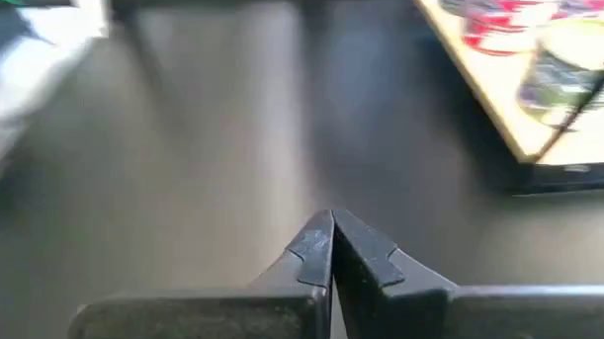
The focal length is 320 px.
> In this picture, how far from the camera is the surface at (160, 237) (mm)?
276
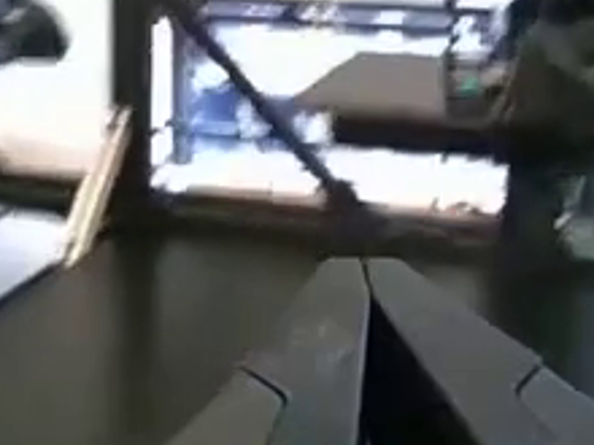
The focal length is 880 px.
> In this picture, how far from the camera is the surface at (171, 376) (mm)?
534
